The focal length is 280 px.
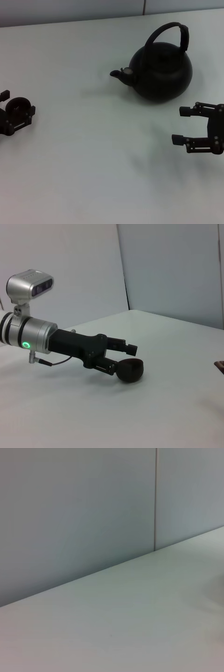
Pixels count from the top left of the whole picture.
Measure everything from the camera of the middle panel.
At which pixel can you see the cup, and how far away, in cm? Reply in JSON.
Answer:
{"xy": [130, 370], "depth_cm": 47.4}

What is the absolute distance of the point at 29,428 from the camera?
0.414 meters

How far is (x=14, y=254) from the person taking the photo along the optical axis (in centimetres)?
78.6

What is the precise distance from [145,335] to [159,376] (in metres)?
0.236

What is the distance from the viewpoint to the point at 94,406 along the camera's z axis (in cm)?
43.8

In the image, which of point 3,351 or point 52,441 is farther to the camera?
point 3,351

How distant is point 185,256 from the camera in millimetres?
718

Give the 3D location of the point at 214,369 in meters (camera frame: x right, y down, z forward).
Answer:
(0.178, 0.059, 0.485)

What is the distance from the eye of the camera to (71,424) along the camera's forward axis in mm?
405

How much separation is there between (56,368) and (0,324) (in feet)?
0.564

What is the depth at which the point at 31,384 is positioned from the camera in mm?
555

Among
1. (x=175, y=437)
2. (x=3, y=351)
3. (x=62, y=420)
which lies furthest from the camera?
(x=3, y=351)

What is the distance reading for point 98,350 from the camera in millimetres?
471

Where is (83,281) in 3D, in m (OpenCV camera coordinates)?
(-0.089, -0.172, 0.901)

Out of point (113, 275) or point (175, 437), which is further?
point (113, 275)

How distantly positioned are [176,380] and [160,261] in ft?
1.445

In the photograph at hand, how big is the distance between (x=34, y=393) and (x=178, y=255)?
1.624 feet

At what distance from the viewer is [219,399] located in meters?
0.399
